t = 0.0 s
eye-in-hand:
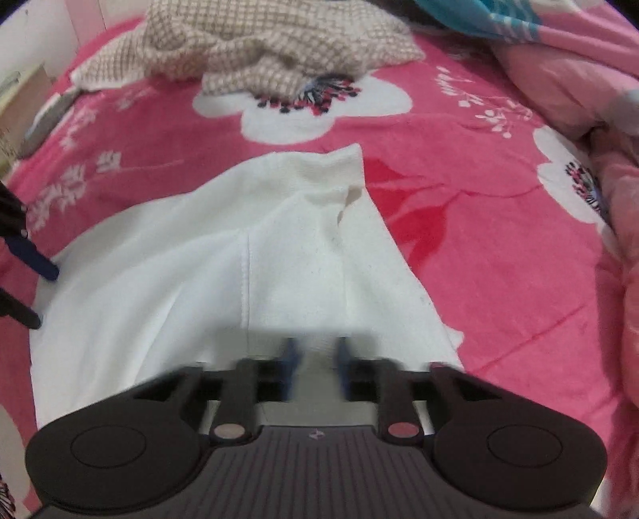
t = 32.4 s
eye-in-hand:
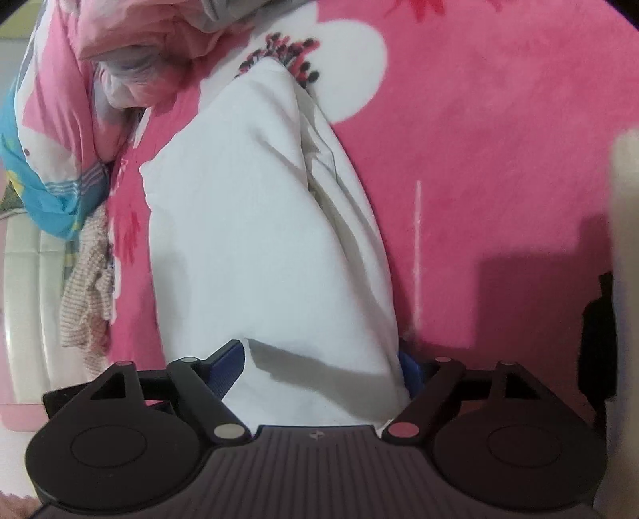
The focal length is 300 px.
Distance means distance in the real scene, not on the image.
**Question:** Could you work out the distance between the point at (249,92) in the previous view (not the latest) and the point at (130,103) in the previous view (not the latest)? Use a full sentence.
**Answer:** Measured in 3D, the distance from the point at (249,92) in the previous view (not the latest) to the point at (130,103) in the previous view (not the latest) is 172 mm.

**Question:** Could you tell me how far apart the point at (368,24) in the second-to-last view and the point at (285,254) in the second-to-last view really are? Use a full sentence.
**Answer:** Between the point at (368,24) in the second-to-last view and the point at (285,254) in the second-to-last view, the distance is 376 mm.

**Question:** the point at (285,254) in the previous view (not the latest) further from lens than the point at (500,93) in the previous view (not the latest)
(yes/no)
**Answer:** no

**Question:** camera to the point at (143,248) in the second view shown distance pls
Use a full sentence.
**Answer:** The depth of the point at (143,248) in the second view shown is 375 mm.

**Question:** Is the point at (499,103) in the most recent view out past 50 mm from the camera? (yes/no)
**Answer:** yes

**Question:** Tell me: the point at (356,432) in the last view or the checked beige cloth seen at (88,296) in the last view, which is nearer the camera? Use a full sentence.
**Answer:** The point at (356,432) in the last view and the checked beige cloth seen at (88,296) in the last view differ in depth, and the closer of them is the point at (356,432) in the last view.

